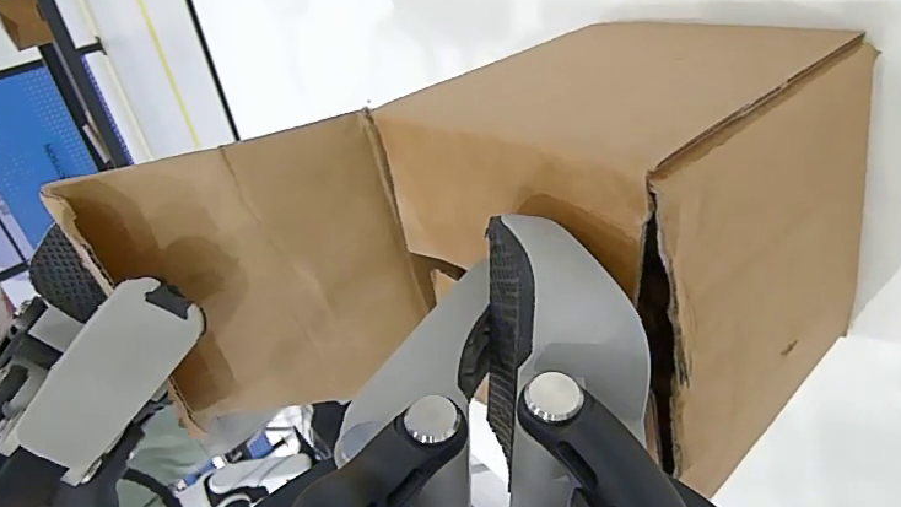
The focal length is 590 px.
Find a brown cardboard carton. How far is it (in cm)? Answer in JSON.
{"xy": [701, 156], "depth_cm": 9.4}
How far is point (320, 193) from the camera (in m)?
0.139
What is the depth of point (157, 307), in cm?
14.9
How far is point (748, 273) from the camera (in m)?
0.116
